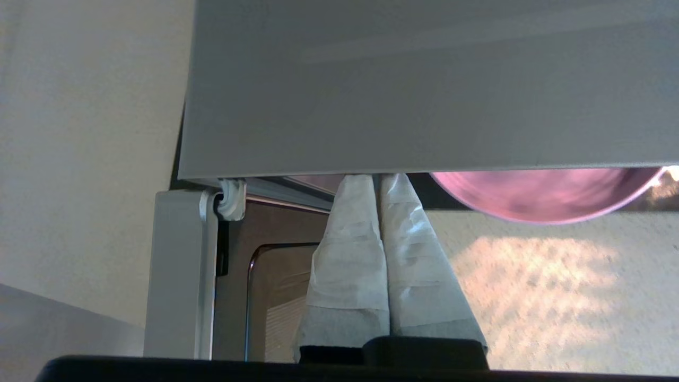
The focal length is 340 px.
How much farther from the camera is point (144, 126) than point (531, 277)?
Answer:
My estimate is 19.3 centimetres.
